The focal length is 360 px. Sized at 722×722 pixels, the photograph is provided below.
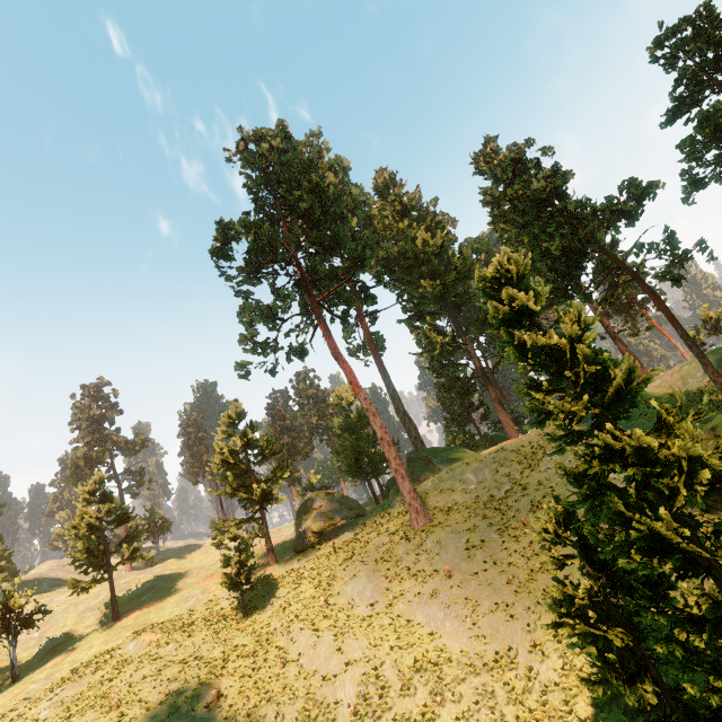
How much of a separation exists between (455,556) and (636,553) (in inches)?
695

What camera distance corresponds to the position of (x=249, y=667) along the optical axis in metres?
21.5

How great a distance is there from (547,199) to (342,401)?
40378mm

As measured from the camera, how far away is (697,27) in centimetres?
2484

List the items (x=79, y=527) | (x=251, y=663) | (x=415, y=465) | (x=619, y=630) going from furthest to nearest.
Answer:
(x=415, y=465) > (x=79, y=527) > (x=251, y=663) > (x=619, y=630)

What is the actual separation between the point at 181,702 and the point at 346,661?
9535 millimetres

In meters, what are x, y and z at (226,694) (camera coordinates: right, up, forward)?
(-7.53, -18.63, 20.17)

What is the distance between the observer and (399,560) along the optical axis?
86.0ft

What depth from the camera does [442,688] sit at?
16.9 metres

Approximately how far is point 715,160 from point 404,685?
124ft

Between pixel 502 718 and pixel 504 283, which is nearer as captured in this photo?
pixel 504 283

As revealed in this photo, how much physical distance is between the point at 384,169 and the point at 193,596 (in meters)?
64.8

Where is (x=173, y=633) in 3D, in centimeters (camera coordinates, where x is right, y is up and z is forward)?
(-1392, -2019, 2675)

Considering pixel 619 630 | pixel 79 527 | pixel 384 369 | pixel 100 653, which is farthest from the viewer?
pixel 384 369

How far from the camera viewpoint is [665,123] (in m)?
27.2

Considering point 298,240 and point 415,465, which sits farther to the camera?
point 415,465

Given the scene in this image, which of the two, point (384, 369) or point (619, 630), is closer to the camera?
point (619, 630)

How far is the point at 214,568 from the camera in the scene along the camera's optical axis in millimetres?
40375

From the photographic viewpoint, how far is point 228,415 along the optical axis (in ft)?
125

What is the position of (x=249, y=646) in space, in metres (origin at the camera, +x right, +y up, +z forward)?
(-7.17, -18.44, 23.28)

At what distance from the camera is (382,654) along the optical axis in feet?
63.8

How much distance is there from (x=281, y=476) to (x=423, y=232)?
39.0m

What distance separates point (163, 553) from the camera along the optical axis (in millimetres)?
72250
